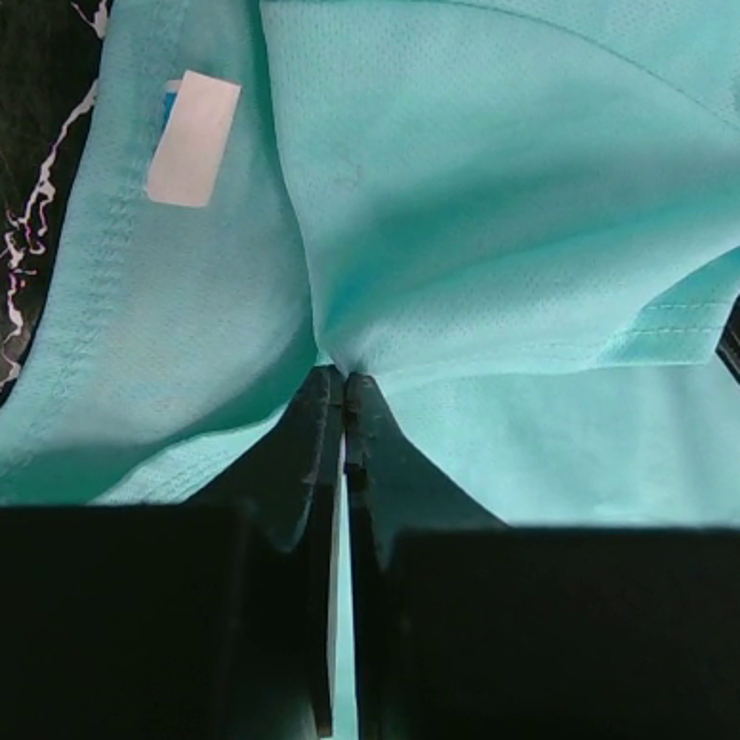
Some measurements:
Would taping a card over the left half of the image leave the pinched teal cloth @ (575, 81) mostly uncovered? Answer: Yes
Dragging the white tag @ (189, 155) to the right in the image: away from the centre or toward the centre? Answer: Toward the centre
